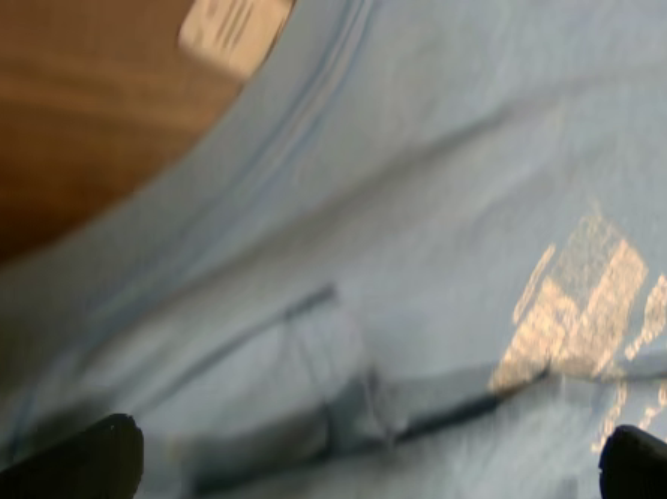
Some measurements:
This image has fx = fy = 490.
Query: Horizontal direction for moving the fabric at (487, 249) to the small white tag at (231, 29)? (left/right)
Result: left
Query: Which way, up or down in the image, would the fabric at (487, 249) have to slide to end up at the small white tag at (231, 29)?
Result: up
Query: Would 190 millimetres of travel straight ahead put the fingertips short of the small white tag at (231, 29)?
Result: No.
